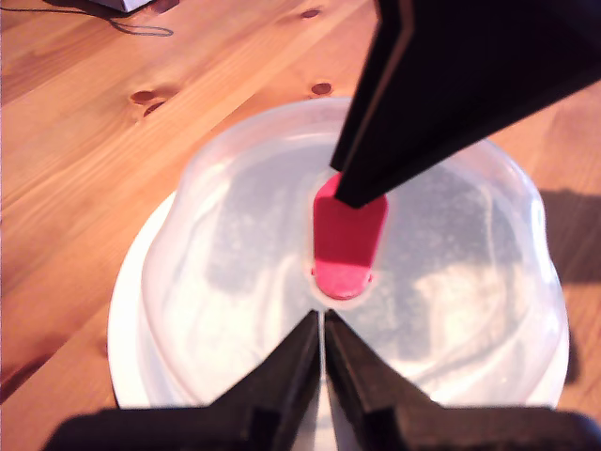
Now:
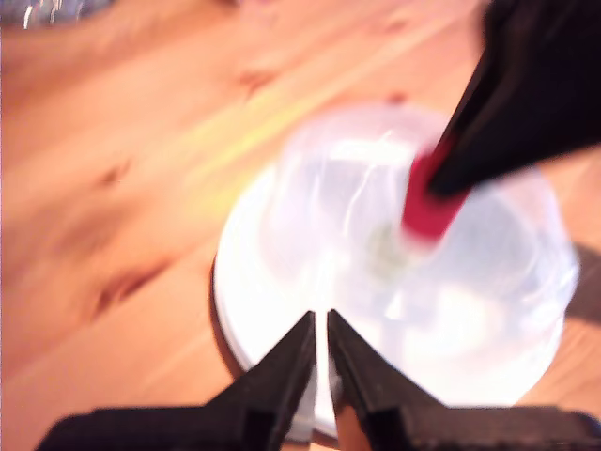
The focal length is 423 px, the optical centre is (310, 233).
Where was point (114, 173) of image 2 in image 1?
out of view
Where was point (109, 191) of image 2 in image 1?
out of view
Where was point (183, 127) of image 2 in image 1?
[66, 168]
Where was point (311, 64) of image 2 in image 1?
[216, 69]
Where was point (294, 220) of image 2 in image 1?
[211, 253]
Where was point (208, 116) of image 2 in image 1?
[96, 149]
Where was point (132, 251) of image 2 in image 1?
[3, 338]
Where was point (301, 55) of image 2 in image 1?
[204, 62]
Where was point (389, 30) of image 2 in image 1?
[301, 19]
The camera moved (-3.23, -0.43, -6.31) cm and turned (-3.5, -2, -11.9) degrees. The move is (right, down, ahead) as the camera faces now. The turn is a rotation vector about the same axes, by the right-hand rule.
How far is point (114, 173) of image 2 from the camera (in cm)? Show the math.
Match in image 1: out of view, so can't triangulate
Estimated depth ≈ 30.7 cm
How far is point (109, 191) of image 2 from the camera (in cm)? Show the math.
Match in image 1: out of view, so can't triangulate
Estimated depth ≈ 29.9 cm
